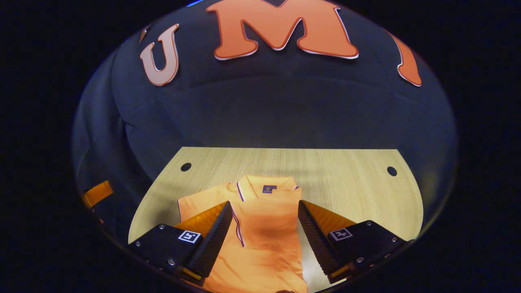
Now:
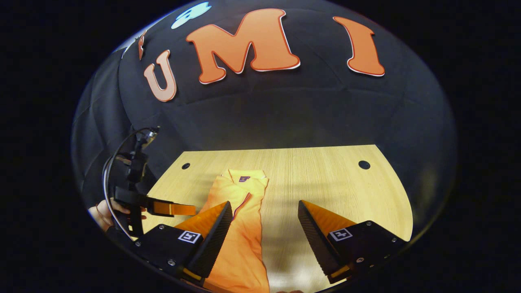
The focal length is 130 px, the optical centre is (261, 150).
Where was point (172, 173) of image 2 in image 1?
[170, 176]
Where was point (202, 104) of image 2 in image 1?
[213, 88]
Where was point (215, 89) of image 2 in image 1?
[235, 68]
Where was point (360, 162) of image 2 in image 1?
[388, 168]
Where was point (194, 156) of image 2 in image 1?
[196, 154]
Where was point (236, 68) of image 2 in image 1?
[275, 44]
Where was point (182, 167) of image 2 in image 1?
[181, 169]
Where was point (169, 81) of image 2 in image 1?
[170, 60]
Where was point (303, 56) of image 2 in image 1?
[360, 49]
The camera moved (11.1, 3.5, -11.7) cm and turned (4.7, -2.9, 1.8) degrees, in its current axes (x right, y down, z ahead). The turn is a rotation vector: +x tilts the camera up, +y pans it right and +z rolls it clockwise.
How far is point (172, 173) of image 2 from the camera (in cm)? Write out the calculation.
In image 1: (170, 176)
Lens distortion: too large to triangulate
Depth ≈ 56.6 cm
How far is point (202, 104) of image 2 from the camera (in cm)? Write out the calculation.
In image 1: (213, 88)
Lens distortion: too large to triangulate
Depth ≈ 46.8 cm
